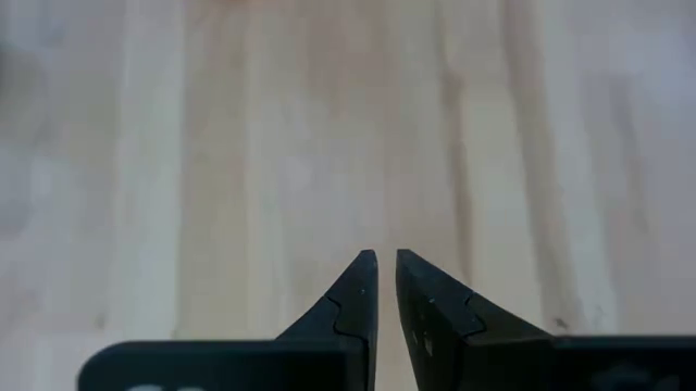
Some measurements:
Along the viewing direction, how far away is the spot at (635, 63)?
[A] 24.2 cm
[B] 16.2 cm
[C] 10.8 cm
[A] 24.2 cm
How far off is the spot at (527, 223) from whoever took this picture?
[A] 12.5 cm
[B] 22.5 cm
[B] 22.5 cm
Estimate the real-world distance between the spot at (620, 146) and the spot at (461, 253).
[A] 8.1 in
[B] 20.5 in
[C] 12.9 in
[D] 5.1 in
[D] 5.1 in
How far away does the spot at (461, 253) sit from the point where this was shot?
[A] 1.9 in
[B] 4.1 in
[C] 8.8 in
[C] 8.8 in
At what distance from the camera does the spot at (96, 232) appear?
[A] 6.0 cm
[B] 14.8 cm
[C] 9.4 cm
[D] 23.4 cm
[D] 23.4 cm
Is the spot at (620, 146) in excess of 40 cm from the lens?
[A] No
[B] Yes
[A] No
